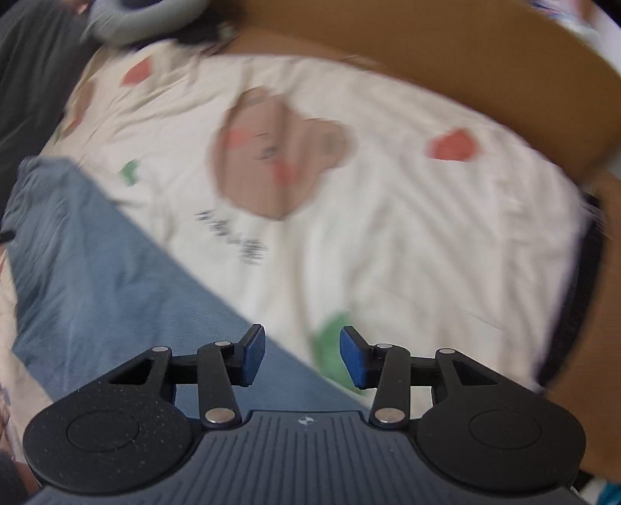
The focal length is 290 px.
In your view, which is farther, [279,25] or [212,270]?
[279,25]

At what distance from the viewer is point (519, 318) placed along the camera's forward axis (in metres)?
0.252

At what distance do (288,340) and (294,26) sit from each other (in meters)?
0.583

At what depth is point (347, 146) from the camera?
12.90 inches

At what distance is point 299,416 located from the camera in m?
0.058

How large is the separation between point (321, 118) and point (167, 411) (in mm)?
374

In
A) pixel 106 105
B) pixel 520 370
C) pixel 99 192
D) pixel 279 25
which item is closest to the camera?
pixel 520 370

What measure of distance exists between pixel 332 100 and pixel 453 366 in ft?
1.251

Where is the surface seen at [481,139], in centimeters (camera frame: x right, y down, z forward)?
(23.2, -17.0, 30.9)

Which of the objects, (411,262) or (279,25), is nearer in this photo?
(411,262)

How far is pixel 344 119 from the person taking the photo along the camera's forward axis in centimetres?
34.2

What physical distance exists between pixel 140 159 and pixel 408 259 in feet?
1.319

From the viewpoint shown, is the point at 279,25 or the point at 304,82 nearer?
the point at 304,82

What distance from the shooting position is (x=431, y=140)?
320mm

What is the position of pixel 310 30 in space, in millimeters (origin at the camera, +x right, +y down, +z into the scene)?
(2, -458, 418)

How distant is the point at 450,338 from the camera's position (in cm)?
25.0

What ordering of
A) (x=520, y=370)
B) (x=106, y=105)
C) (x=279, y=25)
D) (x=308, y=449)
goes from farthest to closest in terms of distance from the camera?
(x=279, y=25) > (x=106, y=105) > (x=520, y=370) > (x=308, y=449)

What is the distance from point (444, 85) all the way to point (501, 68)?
0.109 metres

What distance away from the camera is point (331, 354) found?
26.1 centimetres

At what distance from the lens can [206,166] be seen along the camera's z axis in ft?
1.116

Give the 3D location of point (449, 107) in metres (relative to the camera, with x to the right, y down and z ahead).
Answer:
(0.204, -0.230, 0.334)

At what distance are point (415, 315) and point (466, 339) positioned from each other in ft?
0.203

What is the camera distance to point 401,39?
12.64 inches
